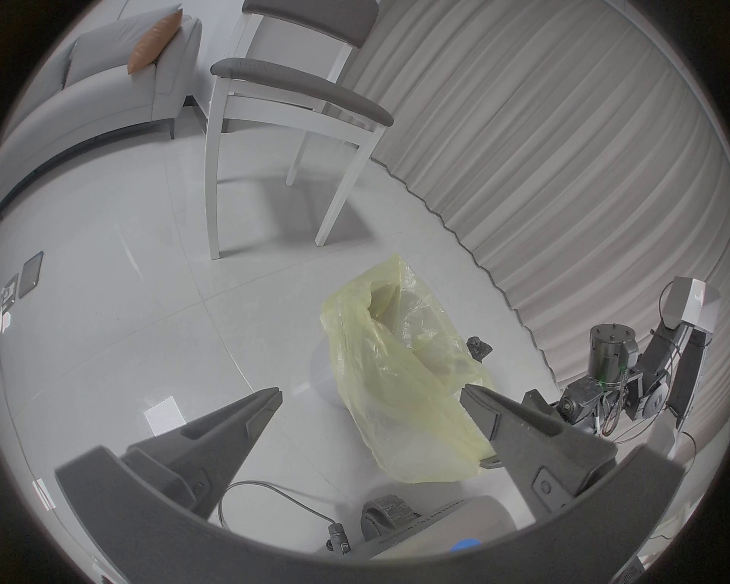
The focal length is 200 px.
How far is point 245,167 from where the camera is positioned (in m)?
0.70

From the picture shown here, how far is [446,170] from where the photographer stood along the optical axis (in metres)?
1.25

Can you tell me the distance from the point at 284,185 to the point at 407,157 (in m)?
1.08

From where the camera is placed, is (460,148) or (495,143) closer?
(495,143)

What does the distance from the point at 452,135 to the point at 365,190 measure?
0.77 m

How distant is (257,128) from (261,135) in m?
0.15

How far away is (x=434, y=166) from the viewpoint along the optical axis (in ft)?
4.10

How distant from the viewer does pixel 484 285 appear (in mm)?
1218

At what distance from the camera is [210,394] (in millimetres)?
300

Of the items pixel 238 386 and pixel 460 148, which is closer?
pixel 238 386

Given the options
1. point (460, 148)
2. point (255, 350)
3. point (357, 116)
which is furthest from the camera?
point (460, 148)

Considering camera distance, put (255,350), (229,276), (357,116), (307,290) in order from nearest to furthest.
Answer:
1. (357,116)
2. (255,350)
3. (229,276)
4. (307,290)

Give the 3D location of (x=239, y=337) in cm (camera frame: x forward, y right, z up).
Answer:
(39.0, -28.0, -9.9)

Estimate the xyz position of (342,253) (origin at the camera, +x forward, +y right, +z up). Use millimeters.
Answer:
(696, -78, 145)

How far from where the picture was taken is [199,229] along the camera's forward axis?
458 mm

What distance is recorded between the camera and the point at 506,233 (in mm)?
1123

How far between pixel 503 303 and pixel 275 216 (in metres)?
1.52

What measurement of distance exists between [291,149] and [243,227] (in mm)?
783

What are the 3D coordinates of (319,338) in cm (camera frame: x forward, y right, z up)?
(48.7, -11.5, -11.5)

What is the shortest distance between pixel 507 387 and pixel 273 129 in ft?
6.88

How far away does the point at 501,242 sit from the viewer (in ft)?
3.80

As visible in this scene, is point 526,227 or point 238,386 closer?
point 238,386

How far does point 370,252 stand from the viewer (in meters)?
0.78
